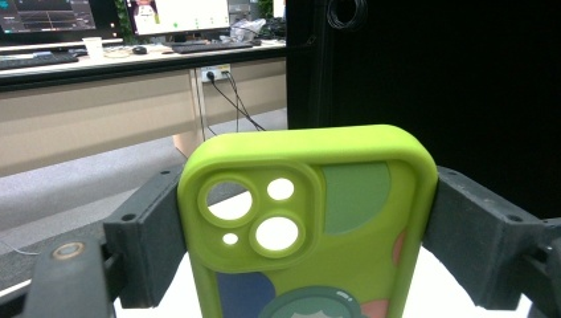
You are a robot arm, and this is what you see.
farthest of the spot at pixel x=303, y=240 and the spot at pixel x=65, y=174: the spot at pixel x=65, y=174
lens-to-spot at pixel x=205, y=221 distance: 0.08 m
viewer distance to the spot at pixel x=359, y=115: 1.37 m
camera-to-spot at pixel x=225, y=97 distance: 1.67 m
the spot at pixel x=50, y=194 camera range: 1.75 m
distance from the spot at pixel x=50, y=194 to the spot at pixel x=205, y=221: 2.18 m
